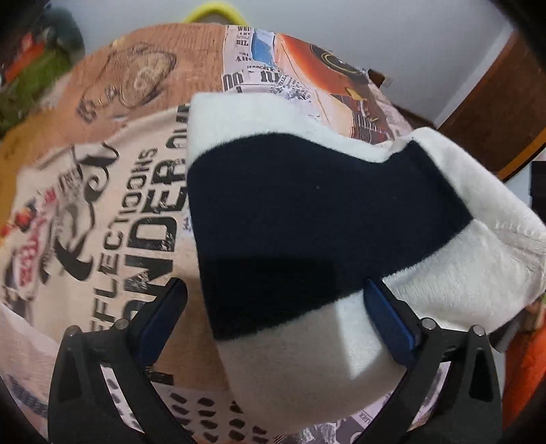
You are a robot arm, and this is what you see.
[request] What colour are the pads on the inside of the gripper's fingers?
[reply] Dark blue
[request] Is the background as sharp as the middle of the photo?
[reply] No, the edges and background look blurrier than the middle.
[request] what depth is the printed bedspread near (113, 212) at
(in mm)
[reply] Approximately 146 millimetres.
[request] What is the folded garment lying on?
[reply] A cloth printed with words and pictures
